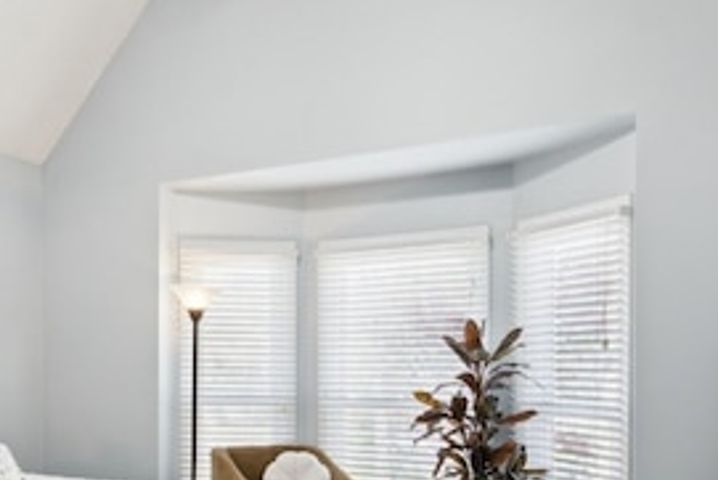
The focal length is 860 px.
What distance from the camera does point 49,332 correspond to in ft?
17.7

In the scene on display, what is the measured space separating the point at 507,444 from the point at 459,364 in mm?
741

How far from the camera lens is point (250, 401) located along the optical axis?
17.6 ft

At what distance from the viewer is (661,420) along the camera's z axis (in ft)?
12.9

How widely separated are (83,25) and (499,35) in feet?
8.00

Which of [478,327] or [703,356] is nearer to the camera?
[703,356]

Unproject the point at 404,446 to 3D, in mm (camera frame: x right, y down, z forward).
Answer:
(253, 1235, 5142)

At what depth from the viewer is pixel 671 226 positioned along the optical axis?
3.98 meters

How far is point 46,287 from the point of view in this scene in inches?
215

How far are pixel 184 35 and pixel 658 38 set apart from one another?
2630 millimetres

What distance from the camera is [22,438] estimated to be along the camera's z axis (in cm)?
515

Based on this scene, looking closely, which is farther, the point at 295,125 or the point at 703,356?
the point at 295,125

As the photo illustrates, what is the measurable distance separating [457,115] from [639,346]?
54.6 inches

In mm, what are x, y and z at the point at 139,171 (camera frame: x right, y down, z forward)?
(-1379, -428, 5296)

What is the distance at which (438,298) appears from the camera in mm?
5158

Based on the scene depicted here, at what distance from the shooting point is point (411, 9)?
4.62 metres

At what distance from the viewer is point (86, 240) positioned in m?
5.40

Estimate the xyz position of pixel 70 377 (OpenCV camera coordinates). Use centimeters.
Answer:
(-187, 89, 530)

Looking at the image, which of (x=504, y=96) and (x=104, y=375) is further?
(x=104, y=375)

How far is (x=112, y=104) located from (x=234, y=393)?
2.00m

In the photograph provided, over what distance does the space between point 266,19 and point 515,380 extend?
96.3 inches
